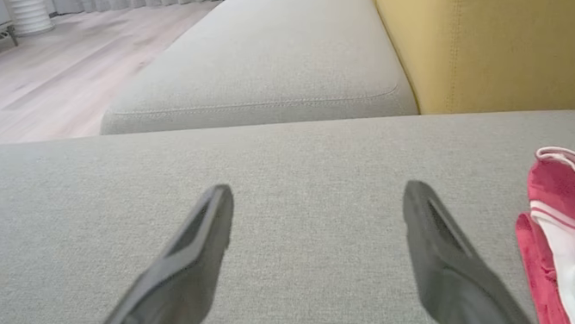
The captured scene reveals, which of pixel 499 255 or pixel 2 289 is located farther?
pixel 2 289

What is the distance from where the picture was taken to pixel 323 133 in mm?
484

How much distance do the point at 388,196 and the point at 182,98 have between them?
1.593ft

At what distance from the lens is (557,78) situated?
56.8 centimetres

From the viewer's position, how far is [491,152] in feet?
1.329

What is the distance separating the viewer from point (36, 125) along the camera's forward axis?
1.657 m

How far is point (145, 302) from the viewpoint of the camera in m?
0.074

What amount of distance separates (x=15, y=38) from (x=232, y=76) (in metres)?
2.968

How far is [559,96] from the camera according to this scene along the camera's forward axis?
0.580 m

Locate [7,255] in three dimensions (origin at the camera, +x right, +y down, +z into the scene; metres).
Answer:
(-0.229, 0.077, 0.355)

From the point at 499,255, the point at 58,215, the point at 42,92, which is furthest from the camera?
the point at 42,92

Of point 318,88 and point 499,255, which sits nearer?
point 499,255

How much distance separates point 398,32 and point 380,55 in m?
0.143

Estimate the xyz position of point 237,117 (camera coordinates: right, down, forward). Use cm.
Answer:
(-8.4, -7.3, 70.9)

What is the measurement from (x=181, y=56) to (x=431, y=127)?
0.601 meters

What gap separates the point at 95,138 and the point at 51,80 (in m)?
1.889

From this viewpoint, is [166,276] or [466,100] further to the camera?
[466,100]

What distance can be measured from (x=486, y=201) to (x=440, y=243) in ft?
0.924

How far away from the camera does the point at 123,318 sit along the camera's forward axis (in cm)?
7.1

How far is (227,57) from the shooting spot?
2.712 feet

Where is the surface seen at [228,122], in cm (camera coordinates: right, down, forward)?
(-9.9, -6.6, 71.7)

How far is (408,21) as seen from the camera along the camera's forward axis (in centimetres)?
80.6

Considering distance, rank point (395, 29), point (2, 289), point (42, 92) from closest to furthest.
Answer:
point (2, 289) → point (395, 29) → point (42, 92)
